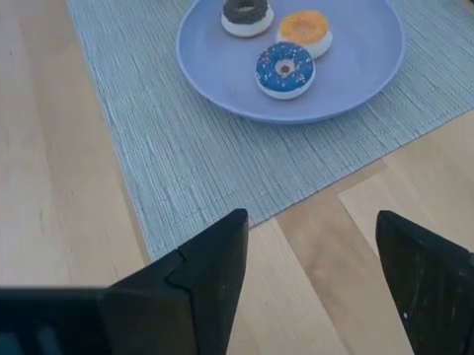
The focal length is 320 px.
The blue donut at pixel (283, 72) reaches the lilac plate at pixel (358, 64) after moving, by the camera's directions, 0.067 m right, 0.016 m up and 0.026 m forward.
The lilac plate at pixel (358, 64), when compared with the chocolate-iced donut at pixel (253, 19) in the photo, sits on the right.
